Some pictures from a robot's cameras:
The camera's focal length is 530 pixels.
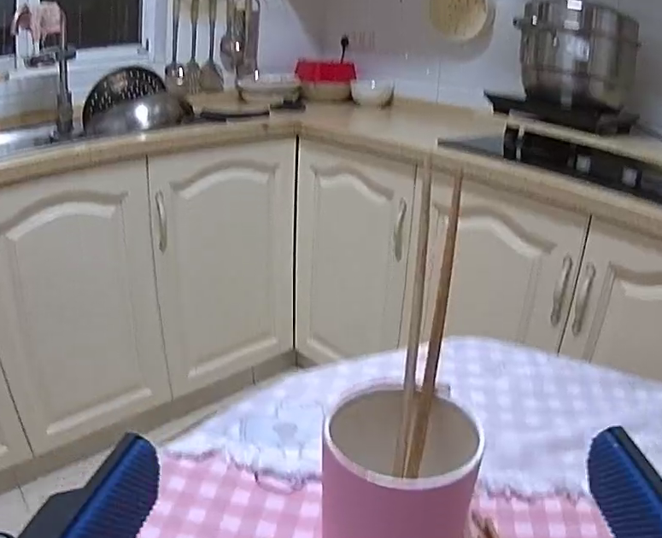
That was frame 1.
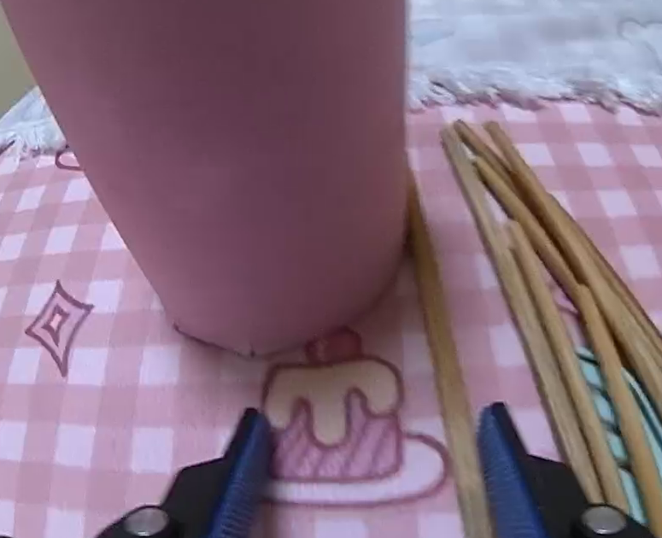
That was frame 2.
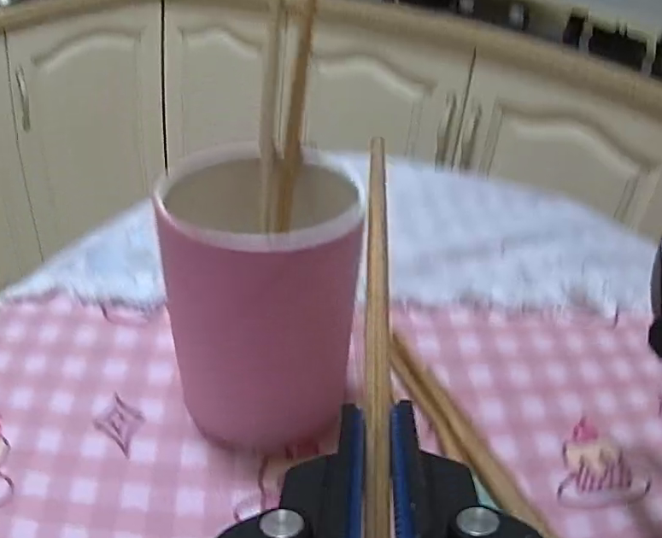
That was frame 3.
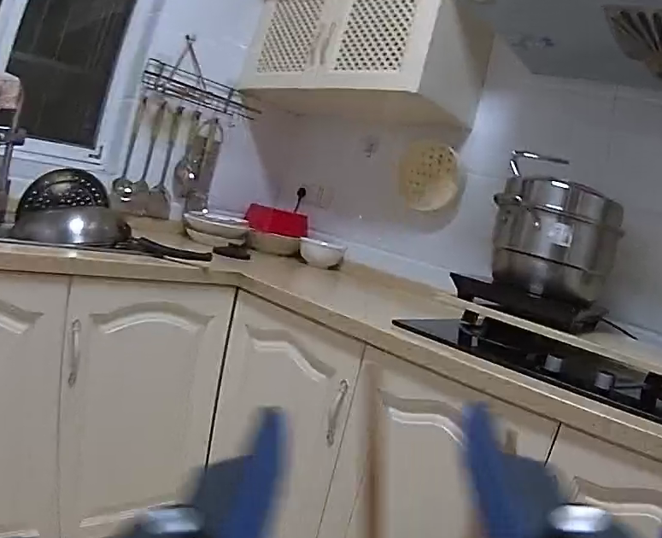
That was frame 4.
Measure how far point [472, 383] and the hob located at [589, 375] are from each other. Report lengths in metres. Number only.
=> 0.21
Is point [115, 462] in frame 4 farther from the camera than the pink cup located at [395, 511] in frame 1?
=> Yes.
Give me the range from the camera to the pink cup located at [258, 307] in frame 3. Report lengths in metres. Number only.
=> 0.18
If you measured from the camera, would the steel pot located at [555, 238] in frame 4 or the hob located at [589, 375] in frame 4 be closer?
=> hob
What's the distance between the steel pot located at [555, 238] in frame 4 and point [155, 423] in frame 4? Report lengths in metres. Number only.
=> 0.98
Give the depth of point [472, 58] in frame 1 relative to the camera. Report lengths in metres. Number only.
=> 1.54
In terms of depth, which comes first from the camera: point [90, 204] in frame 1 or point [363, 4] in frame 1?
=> point [90, 204] in frame 1
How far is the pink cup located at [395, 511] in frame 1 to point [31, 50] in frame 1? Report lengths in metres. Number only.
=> 1.56
